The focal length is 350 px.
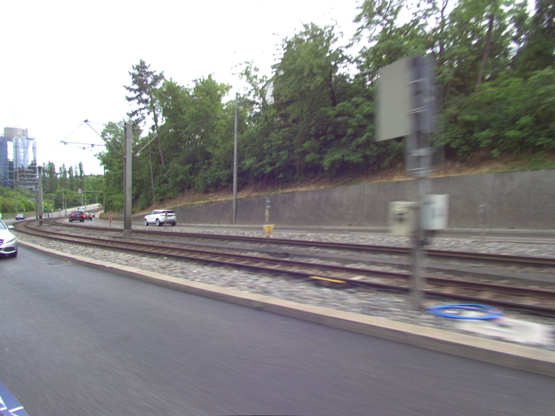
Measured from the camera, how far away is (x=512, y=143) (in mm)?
19900

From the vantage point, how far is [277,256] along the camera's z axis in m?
11.4

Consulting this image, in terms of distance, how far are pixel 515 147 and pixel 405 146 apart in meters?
6.58

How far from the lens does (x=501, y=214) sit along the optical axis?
61.5 feet

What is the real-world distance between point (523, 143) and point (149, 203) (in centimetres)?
4249

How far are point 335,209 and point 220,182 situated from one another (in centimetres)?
1647

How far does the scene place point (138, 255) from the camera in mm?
12001

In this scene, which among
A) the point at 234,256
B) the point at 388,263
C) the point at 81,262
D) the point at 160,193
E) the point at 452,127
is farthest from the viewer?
the point at 160,193

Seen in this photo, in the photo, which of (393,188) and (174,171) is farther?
(174,171)

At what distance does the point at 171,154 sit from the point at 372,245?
4069 centimetres

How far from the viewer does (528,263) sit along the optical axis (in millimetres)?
8514

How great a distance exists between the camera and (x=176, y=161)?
136 feet

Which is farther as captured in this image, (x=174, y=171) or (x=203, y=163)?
(x=174, y=171)

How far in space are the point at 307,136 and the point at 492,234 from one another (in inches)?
631

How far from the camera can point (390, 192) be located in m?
22.6

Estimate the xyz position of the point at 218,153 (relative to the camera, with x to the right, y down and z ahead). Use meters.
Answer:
(-5.92, -5.34, 34.31)

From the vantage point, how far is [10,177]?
3870 centimetres

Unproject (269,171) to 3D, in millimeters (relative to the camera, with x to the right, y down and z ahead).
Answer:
(-706, -3083, 29928)

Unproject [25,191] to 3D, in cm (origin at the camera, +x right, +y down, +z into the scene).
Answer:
(-4784, -308, 6372)

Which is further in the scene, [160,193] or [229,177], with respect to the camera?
[160,193]

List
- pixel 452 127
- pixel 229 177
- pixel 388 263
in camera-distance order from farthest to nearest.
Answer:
pixel 229 177 > pixel 452 127 > pixel 388 263

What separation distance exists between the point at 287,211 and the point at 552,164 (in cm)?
1647

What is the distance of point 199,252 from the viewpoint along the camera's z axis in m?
12.7
